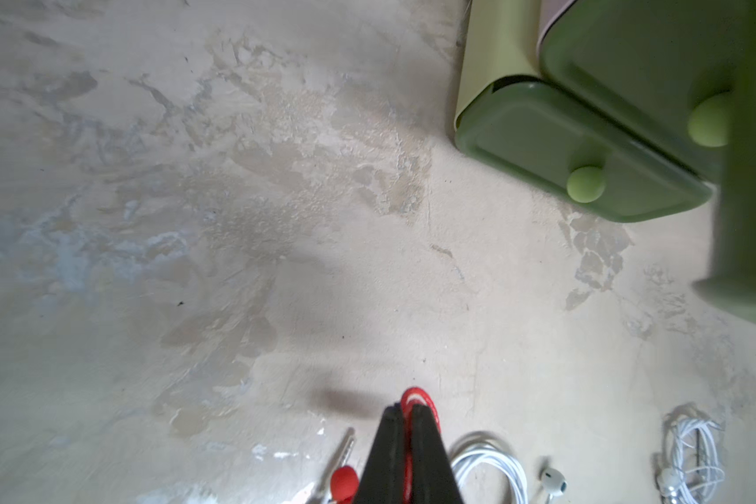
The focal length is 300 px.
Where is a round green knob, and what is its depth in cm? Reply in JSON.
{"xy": [587, 180], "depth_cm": 20.2}
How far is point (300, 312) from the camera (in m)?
0.159
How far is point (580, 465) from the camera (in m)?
0.223
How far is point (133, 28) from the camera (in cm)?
14.7
